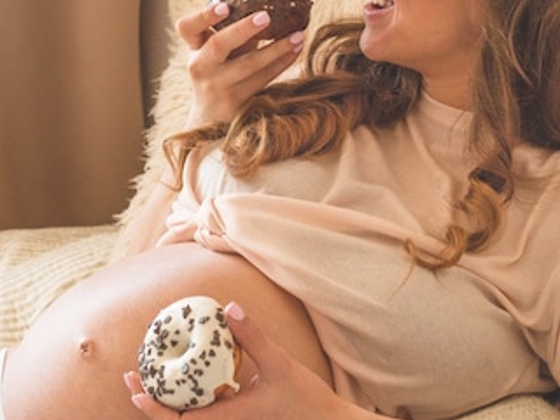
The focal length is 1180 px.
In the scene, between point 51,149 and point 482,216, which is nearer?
point 482,216

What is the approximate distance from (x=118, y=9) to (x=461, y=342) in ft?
4.34

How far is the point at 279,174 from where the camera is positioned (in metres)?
1.36

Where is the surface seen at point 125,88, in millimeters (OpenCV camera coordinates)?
(-314, -247, 2387)

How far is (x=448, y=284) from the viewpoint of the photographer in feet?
4.12

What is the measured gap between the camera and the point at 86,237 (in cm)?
198

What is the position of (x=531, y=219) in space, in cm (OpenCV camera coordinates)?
(27, 1, 129)

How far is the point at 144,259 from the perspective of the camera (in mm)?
1366

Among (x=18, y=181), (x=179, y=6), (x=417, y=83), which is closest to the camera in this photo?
(x=417, y=83)

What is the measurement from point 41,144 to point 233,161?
1.11 metres

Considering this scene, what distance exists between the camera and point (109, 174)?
96.0 inches

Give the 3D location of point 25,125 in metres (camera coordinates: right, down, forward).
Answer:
(-0.51, -0.17, 2.36)

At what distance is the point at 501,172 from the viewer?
4.32 feet

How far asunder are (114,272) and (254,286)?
0.20 metres

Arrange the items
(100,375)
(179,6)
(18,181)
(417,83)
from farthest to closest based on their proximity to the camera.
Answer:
(18,181)
(179,6)
(417,83)
(100,375)

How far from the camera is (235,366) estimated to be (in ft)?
3.49

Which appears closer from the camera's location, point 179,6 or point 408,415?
point 408,415

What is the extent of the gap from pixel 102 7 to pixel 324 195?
1111 mm

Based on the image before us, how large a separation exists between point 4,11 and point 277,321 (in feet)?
4.17

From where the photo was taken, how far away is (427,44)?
136cm

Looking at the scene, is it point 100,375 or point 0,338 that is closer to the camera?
point 100,375

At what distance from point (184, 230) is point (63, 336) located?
0.21m

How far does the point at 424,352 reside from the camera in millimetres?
1235
